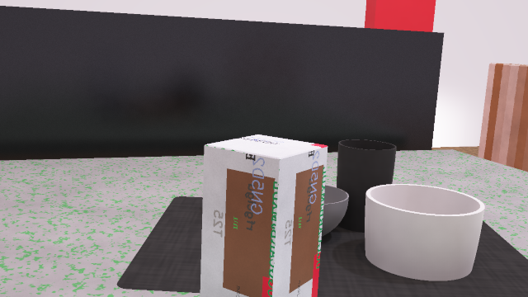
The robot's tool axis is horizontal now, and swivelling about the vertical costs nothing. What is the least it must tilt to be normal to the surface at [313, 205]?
0°
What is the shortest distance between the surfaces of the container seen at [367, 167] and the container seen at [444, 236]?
0.9 inches
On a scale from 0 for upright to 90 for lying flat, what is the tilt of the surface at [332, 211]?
6°
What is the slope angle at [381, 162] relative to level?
89°
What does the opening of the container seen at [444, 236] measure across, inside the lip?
4.1 inches
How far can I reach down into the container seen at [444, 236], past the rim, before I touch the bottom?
2.4 inches
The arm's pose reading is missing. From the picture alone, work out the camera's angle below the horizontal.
11°
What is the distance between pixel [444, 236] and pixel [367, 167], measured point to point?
5.4 inches
